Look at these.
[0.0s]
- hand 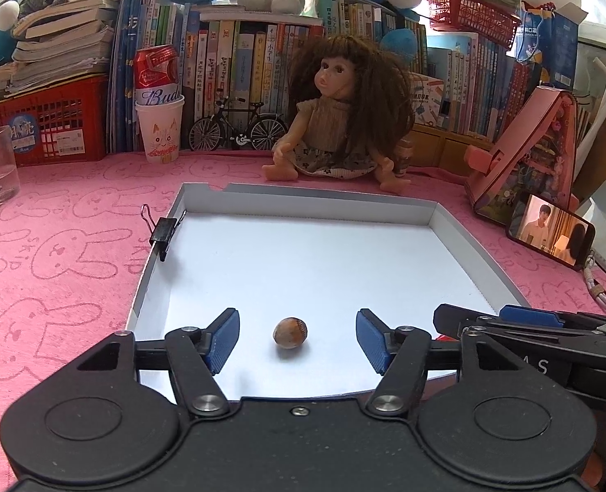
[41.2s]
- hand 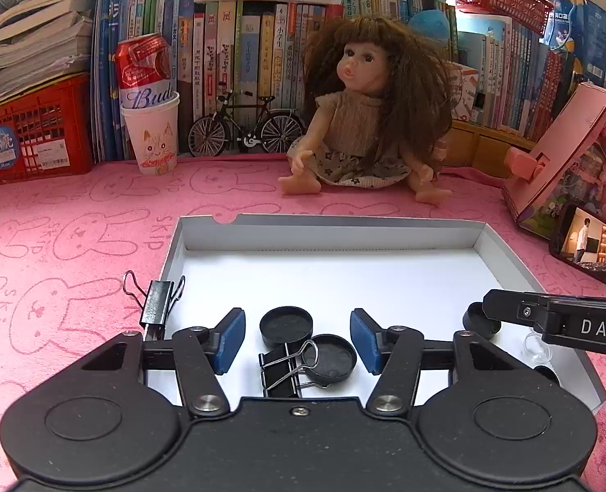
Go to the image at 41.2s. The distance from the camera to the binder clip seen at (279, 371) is 0.158 m.
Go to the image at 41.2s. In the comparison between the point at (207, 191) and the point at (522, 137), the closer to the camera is the point at (207, 191).
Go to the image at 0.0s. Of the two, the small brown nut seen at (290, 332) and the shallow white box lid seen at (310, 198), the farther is the shallow white box lid.
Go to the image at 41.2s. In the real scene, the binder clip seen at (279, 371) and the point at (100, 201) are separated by 0.292 m, point to point.
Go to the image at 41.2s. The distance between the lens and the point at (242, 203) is 0.318 m.
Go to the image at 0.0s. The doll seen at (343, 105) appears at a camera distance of 0.404 m.
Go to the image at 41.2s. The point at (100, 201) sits 0.300 m from the camera.
